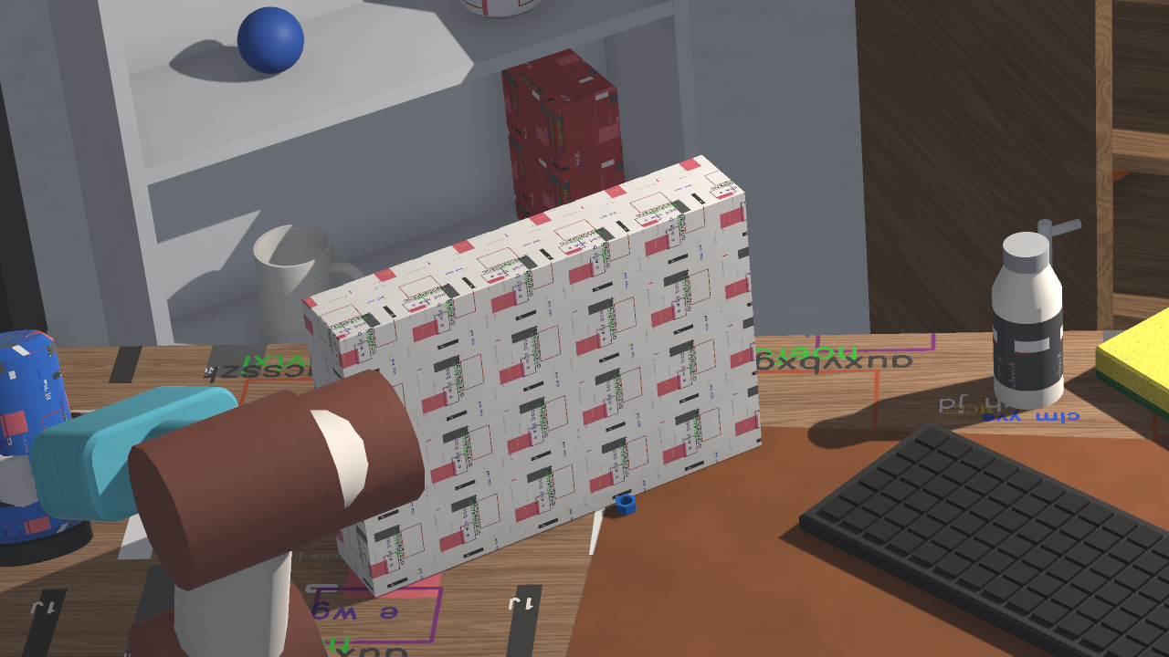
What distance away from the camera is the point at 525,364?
8.013ft

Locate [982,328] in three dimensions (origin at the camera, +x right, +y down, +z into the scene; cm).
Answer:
(33.8, 0.0, 332.1)

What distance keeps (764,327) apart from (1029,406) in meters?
1.286

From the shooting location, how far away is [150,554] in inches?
99.69

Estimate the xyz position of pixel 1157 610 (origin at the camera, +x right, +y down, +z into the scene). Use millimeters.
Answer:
(348, 172, 2376)

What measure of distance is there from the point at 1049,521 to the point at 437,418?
0.390m

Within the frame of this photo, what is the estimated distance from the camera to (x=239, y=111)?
326.8 centimetres

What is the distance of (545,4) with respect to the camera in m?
3.376

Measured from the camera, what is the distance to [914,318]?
3.469 metres

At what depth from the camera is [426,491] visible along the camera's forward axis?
2.452 meters

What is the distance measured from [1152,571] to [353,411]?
53.5cm

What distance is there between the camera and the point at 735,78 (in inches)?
167.65

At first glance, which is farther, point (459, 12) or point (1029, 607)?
point (459, 12)

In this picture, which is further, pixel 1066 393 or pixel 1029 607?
pixel 1066 393

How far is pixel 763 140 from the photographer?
163.30 inches

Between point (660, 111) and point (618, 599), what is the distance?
1083 millimetres

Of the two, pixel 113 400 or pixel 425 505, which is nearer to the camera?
pixel 425 505
